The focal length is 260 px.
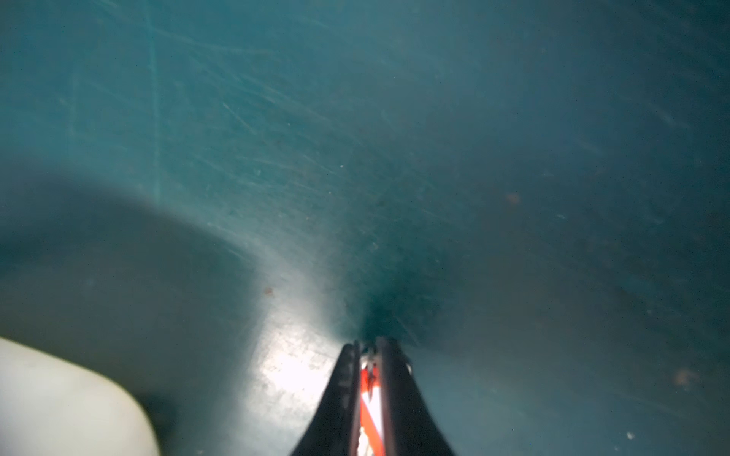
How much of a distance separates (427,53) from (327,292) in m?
0.092

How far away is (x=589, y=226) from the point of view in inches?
3.76

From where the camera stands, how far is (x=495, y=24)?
9.1cm

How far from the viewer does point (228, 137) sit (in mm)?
99

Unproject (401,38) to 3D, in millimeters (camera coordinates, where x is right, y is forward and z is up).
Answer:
(14, 93, 62)

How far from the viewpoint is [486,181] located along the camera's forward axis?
3.77 inches

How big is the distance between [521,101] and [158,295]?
0.519 feet

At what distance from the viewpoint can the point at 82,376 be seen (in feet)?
0.324

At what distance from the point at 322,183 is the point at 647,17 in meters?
0.126

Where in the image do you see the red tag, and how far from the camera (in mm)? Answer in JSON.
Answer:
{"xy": [369, 394], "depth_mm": 92}

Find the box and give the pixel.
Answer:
(59, 394)

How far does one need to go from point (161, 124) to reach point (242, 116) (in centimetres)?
3.2

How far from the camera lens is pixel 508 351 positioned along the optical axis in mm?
101

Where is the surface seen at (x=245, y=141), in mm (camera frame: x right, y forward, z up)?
(-45, 98, 29)

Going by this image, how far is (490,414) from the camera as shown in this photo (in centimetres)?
10.4

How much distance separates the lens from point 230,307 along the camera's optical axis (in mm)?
104
